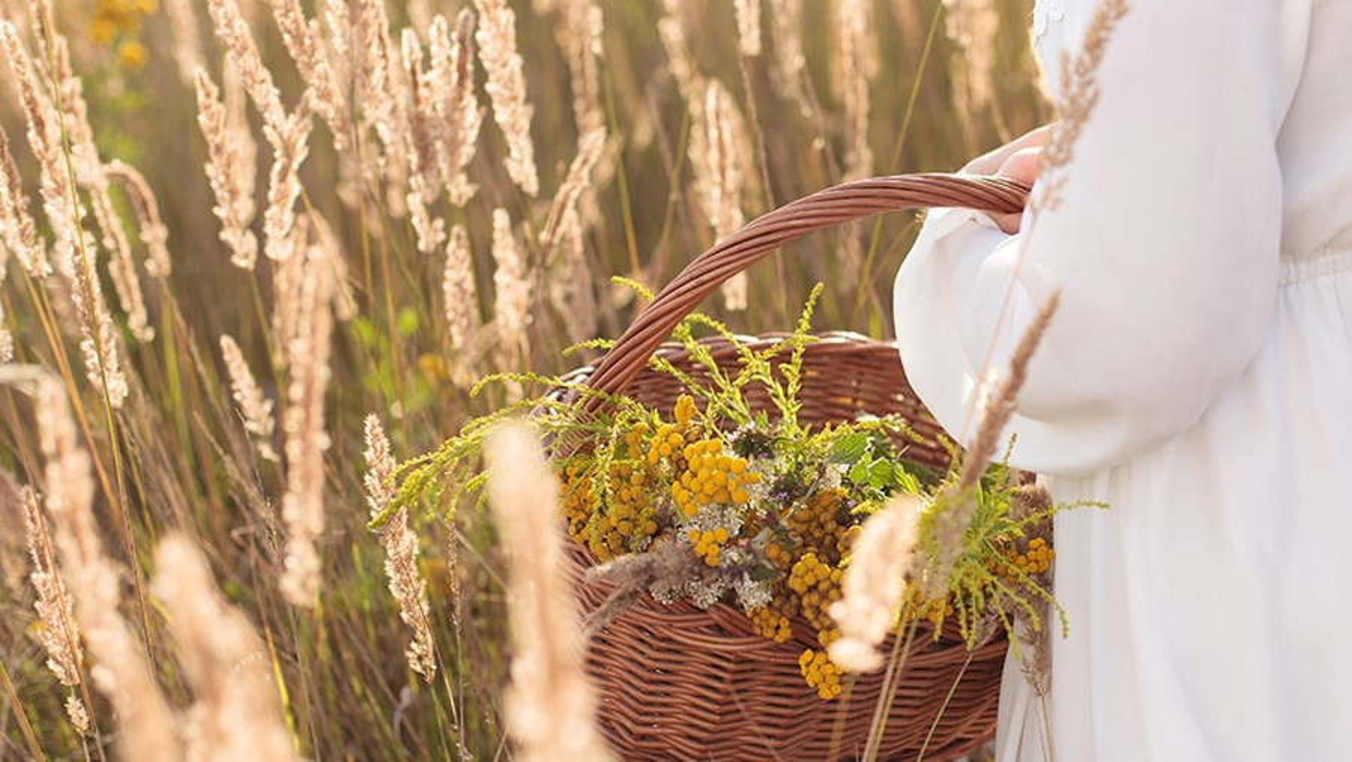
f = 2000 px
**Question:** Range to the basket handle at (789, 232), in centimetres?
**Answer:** Approximately 145.9 centimetres.

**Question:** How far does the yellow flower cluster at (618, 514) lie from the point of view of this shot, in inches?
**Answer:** The yellow flower cluster at (618, 514) sits about 58.3 inches away.

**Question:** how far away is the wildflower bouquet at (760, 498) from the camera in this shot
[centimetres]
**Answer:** Roughly 149.5 centimetres from the viewpoint.

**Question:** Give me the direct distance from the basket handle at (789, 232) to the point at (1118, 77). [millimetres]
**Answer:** Roughly 296 millimetres in a straight line.

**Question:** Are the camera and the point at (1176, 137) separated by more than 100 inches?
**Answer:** No.

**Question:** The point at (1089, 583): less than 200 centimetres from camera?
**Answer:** Yes.

